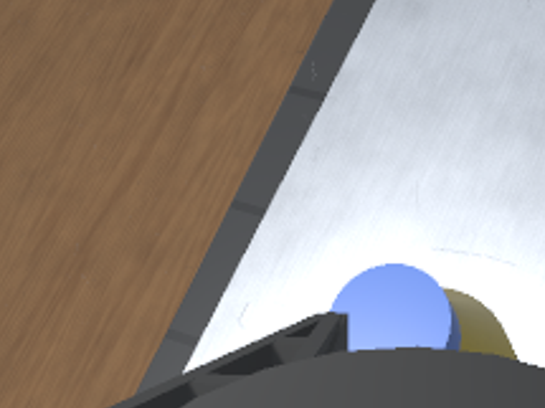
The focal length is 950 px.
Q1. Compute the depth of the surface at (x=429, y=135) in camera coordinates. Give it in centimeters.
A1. 39.9 centimeters

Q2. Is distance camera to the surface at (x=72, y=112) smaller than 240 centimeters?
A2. yes

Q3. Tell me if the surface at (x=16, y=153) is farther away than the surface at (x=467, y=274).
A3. yes

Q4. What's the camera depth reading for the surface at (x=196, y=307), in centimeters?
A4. 40.4 centimeters

